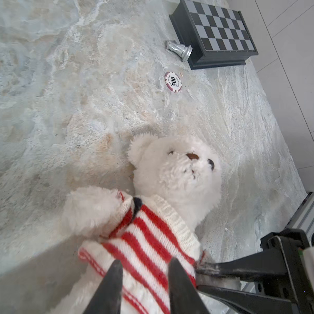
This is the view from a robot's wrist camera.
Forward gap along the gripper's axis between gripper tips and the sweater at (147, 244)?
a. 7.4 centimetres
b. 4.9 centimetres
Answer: b
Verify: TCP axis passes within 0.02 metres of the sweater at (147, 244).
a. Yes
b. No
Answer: b
